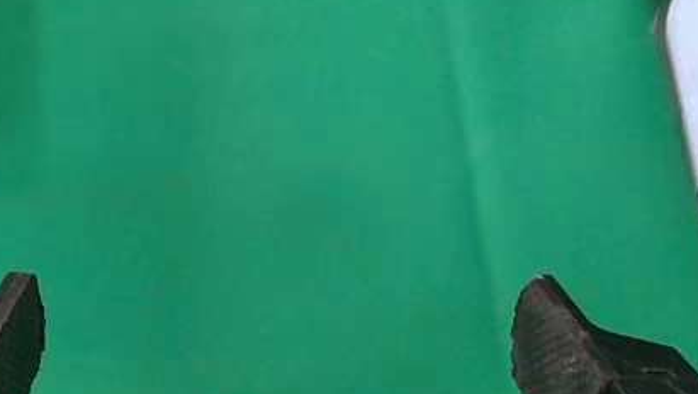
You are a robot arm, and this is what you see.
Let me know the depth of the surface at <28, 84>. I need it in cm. 39.7 centimeters
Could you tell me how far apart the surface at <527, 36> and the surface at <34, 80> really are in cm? 27.0 centimeters
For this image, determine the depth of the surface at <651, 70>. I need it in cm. 42.0 centimeters
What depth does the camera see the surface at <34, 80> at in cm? 39.8 centimeters
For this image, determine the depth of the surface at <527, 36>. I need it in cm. 42.3 centimeters
